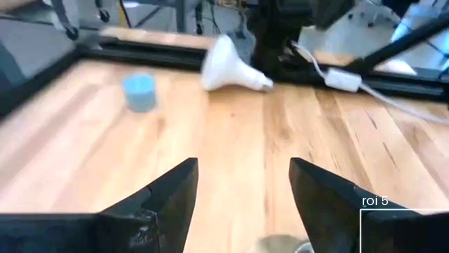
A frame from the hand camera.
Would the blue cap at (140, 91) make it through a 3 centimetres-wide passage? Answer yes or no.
No
